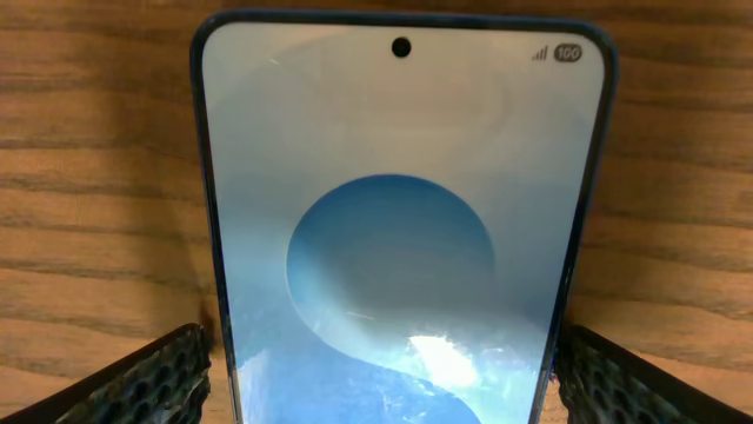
How far left/right must the TCP travel to sit in line with the phone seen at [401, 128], in cm?
Answer:
0.5cm to the right to line up with the phone.
Where does the phone lie vertically with respect to the gripper's line of approach, according to the wrist camera, in cm?
Answer:
Offset is 5.5cm up.
